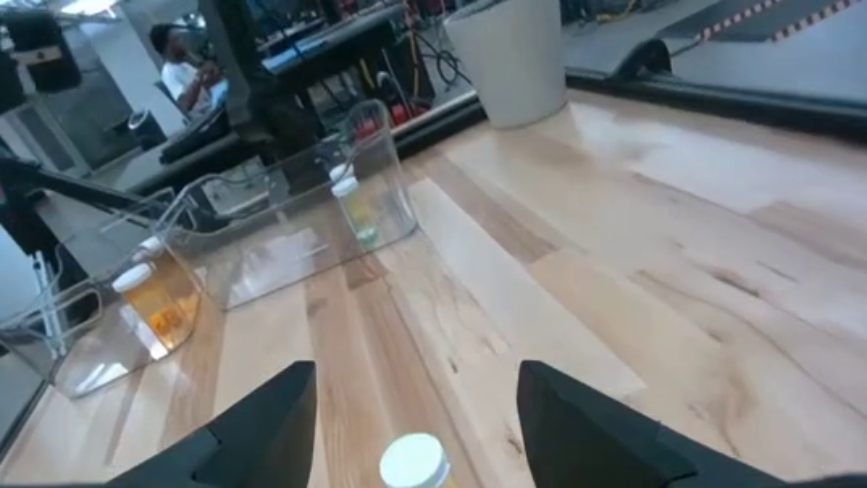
Moving your eyes upward from the bottom of the picture, which do you hit first: the round white cap at (346, 186) or the bottle at (414, 461)? the bottle
Assuming the round white cap at (346, 186) and the bottle at (414, 461) were identical in real size, which would cover fewer pixels, the round white cap at (346, 186) or the bottle at (414, 461)? the round white cap
